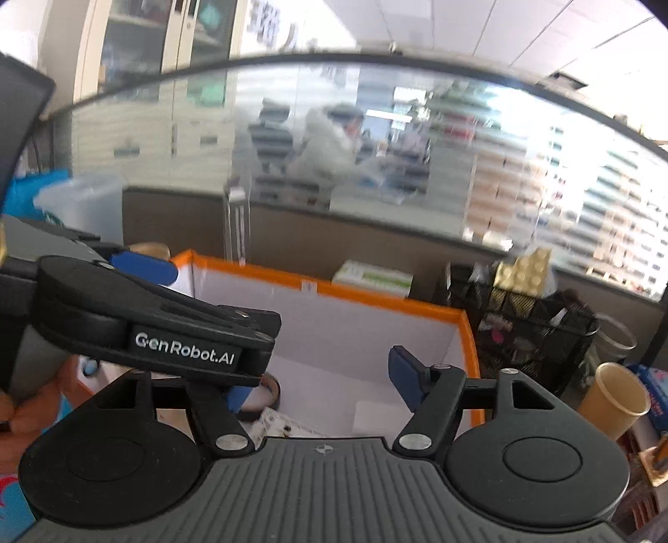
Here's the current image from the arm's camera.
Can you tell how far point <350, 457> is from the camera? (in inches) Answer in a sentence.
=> Point <350, 457> appears at a camera distance of 2.1 in.
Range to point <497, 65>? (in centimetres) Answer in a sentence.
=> Looking through the camera, point <497, 65> is about 325.4 cm away.
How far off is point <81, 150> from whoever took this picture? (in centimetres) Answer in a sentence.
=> From where the picture was taken, point <81, 150> is about 55.8 cm away.
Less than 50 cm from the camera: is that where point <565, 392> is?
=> Yes
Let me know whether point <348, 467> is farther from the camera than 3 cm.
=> Yes
